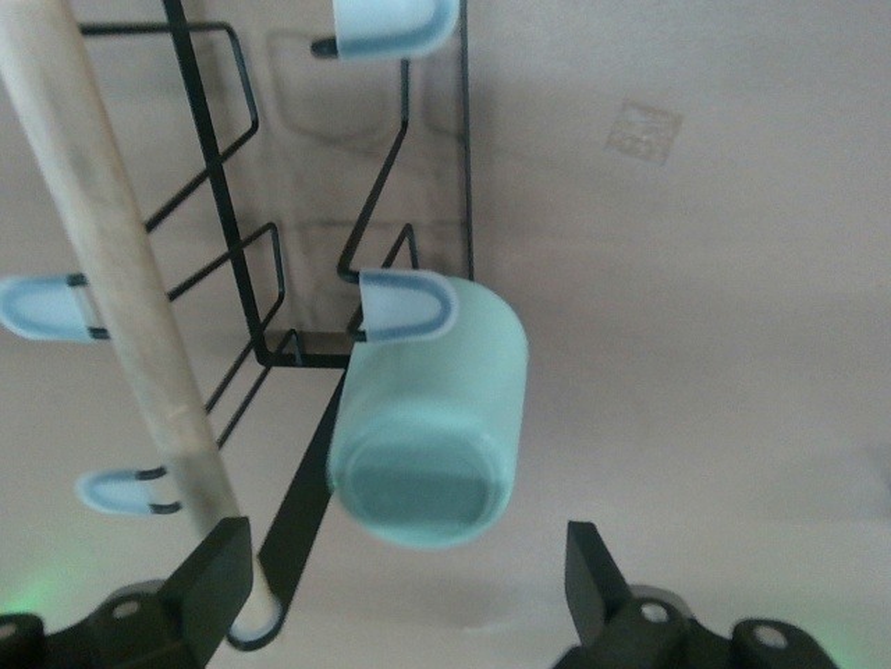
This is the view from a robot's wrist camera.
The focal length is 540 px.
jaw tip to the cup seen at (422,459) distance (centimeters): 2.2
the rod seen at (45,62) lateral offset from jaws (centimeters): left: 5.9
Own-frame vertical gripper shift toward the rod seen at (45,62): up
